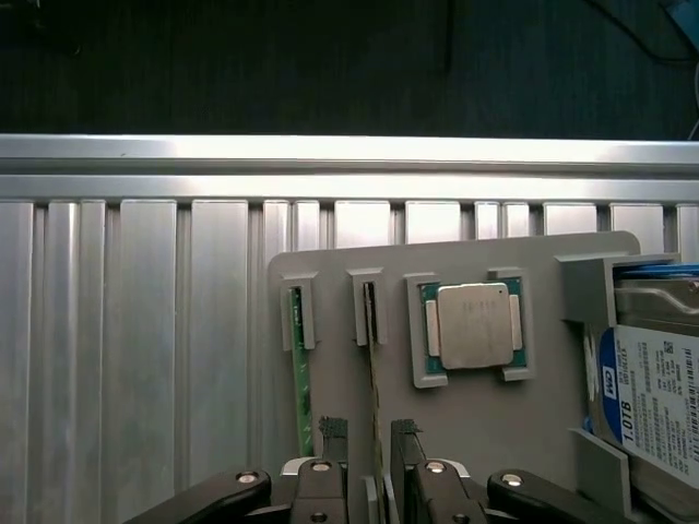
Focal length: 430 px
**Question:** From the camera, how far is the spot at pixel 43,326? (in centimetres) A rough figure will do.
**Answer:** 24 cm.

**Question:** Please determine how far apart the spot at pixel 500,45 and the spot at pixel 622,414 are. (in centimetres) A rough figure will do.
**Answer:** 119 cm.

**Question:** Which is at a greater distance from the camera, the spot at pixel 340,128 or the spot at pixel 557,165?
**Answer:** The spot at pixel 340,128.

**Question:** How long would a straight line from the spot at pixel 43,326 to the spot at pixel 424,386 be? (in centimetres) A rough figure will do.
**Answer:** 21 cm.

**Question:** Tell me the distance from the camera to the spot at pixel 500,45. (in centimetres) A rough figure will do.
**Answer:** 115 cm.

